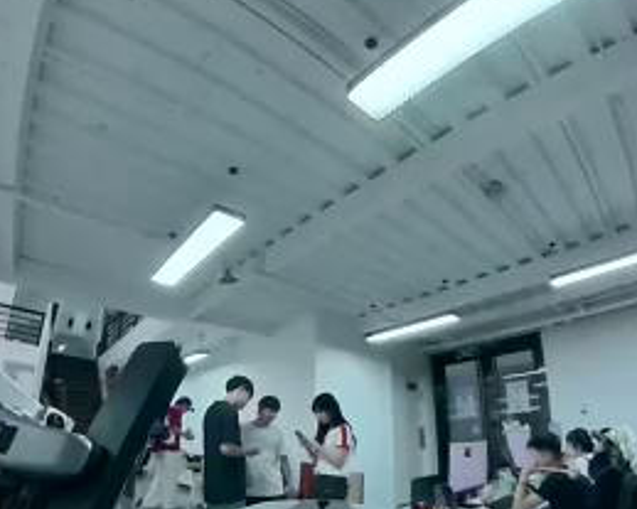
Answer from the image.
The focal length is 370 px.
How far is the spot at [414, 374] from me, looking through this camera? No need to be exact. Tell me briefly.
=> Depth: 499 centimetres.
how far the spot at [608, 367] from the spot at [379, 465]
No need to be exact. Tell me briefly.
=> Estimated: 316 centimetres.
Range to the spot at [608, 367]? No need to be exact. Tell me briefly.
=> Looks like 373 centimetres.
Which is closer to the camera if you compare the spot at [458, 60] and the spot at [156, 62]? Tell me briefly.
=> Should be the spot at [458, 60].
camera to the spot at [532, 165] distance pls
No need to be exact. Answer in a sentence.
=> The depth is 234 centimetres.
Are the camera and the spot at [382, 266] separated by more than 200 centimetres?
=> Yep.
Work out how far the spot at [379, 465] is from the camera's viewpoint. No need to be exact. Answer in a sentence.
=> The camera is 417 centimetres from the spot at [379, 465].
